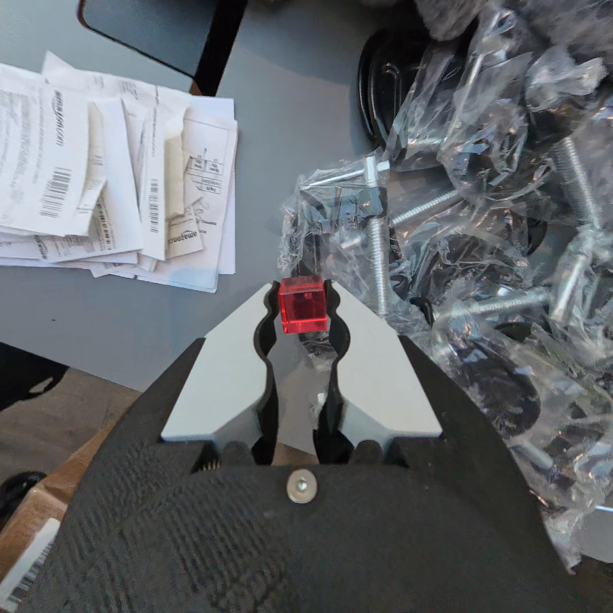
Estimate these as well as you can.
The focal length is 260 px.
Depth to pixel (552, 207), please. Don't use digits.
twenty centimetres
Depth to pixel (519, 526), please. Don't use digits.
five centimetres
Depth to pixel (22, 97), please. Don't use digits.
eighteen centimetres
